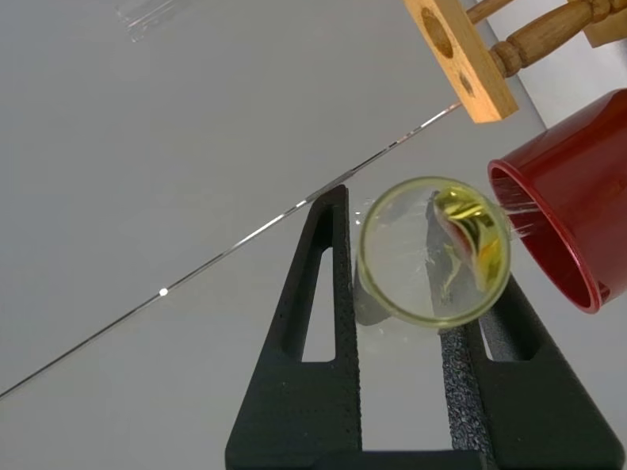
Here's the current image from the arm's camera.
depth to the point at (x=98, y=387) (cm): 46
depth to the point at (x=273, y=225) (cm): 43
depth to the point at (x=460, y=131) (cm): 41
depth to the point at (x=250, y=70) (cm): 40
